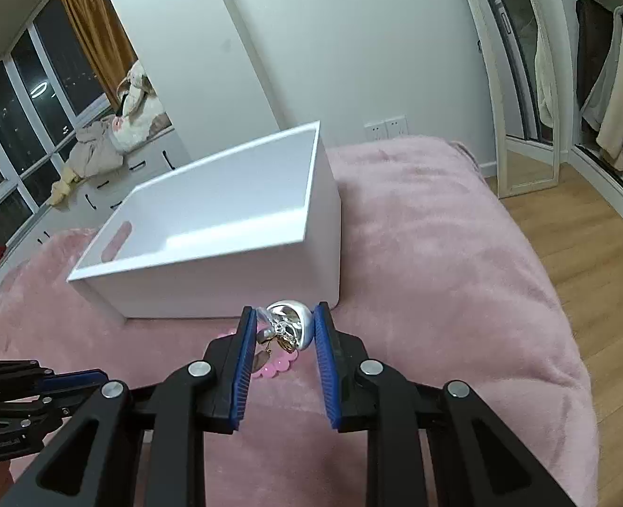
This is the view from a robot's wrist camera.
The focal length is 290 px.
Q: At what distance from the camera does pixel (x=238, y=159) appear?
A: 31.2cm
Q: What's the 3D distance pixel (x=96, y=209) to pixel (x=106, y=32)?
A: 127.9cm
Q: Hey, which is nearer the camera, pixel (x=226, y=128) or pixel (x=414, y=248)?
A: pixel (x=414, y=248)
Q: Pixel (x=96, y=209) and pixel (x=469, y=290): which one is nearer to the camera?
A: pixel (x=469, y=290)
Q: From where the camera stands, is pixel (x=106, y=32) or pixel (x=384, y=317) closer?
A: pixel (x=384, y=317)
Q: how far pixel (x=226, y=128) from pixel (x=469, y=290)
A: 99.3cm
